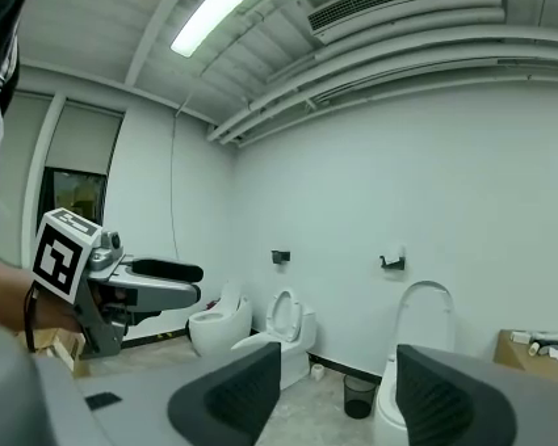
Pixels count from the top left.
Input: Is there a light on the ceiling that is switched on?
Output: Yes, it is on.
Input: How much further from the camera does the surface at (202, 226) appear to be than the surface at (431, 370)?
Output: 262 centimetres
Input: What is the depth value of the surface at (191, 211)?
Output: 256 centimetres
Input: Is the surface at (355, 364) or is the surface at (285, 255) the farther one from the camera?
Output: the surface at (285, 255)
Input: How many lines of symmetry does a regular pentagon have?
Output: A regular pentagon has five lines of symmetry.
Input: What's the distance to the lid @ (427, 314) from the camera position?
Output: 90 centimetres
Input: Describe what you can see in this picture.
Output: A room with pale walls and pipes along the ceiling has several white toilets along the walls, with a hand-held gripper device at the left and dark gripper jaws at the bottom.
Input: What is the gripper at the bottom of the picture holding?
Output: Nothing, its jaws are empty.
